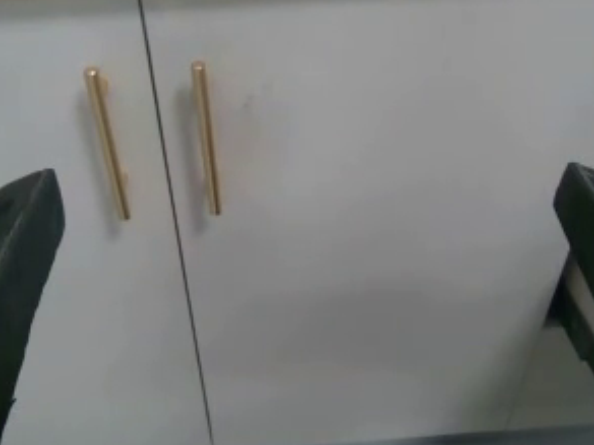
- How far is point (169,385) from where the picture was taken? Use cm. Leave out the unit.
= 74.3
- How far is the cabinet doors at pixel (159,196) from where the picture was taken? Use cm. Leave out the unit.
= 56.1
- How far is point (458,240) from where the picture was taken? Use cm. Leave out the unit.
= 66.0
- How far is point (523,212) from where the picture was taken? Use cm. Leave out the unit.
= 64.9
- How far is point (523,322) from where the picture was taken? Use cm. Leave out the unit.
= 76.5
